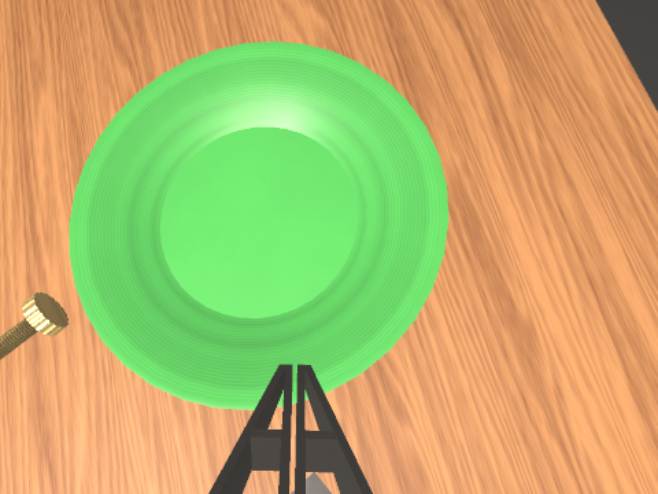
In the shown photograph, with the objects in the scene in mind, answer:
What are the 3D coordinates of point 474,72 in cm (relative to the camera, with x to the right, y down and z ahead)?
(6.6, -8.0, 20.8)

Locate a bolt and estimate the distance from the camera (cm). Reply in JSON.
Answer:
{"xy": [37, 320], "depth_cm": 17.1}

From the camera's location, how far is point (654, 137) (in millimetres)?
195

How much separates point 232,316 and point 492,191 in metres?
0.121

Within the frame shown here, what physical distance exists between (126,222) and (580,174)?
0.194 metres

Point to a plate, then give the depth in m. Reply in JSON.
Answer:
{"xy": [258, 222], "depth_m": 0.191}

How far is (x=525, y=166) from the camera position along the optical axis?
195 mm

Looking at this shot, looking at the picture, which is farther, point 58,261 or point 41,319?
point 58,261

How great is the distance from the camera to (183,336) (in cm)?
17.3

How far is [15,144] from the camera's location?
0.703 ft

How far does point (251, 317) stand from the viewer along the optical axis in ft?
0.593

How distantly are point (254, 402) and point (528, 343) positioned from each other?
0.106 meters

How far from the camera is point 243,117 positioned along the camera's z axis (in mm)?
202

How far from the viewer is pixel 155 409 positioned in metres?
0.177

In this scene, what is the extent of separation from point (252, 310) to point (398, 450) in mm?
77

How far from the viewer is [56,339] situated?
0.187m

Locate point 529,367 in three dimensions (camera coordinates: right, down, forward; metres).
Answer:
(0.075, 0.045, 0.174)

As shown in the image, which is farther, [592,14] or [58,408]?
[592,14]
